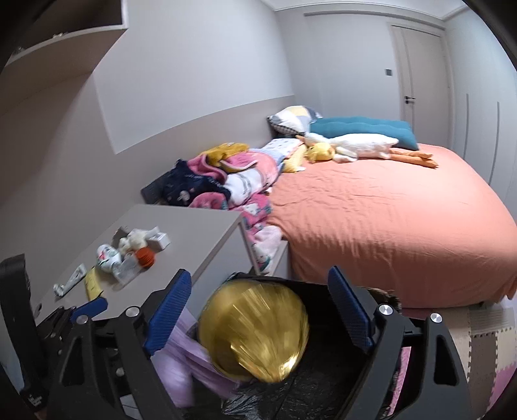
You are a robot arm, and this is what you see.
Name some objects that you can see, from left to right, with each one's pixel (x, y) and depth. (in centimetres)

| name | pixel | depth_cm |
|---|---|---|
| white bottle | [107, 256] | 37.4 |
| white bottle | [124, 272] | 34.0 |
| white plush toy | [136, 238] | 38.8 |
| small white box | [158, 242] | 39.8 |
| yellow plush toy | [322, 151] | 133.9 |
| teal pillow | [329, 128] | 162.1 |
| white plush toy | [356, 146] | 129.8 |

